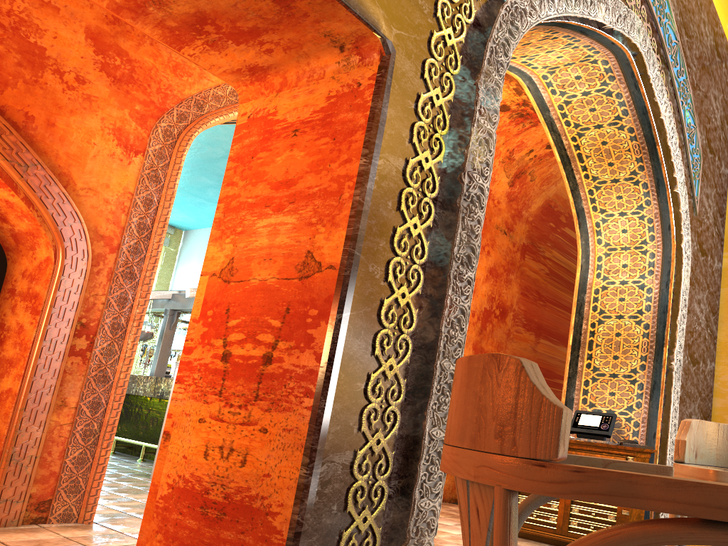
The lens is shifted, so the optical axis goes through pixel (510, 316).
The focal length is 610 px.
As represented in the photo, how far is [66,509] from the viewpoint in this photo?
14.7ft

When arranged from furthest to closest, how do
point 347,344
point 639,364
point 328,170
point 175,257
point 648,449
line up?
point 175,257 → point 639,364 → point 648,449 → point 328,170 → point 347,344

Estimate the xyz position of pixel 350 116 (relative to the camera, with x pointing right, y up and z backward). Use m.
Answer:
(-0.76, 0.93, -2.82)

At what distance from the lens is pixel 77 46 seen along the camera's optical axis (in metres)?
4.51

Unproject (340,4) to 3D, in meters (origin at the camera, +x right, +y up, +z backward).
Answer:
(-0.74, 1.32, -2.56)

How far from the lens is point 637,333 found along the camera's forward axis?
647 cm

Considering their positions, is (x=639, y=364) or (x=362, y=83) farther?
(x=639, y=364)

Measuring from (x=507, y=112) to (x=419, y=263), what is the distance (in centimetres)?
571

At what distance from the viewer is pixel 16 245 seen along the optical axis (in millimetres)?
4655

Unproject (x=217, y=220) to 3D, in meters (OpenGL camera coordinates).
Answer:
(-1.56, 0.51, -3.22)

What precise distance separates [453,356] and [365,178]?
3.16ft

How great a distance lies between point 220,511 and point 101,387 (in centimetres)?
277

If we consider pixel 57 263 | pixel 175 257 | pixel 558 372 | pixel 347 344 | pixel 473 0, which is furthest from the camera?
pixel 175 257

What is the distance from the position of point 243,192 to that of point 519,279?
692 centimetres

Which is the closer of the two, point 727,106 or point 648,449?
point 648,449

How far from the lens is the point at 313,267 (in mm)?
2706

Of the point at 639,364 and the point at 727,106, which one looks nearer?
the point at 639,364

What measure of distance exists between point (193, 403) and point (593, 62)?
14.2ft

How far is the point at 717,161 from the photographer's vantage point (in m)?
7.94

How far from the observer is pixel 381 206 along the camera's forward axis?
275cm

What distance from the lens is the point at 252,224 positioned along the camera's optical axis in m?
3.03

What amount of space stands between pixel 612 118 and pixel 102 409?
16.6ft

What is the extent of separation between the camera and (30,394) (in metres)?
4.27
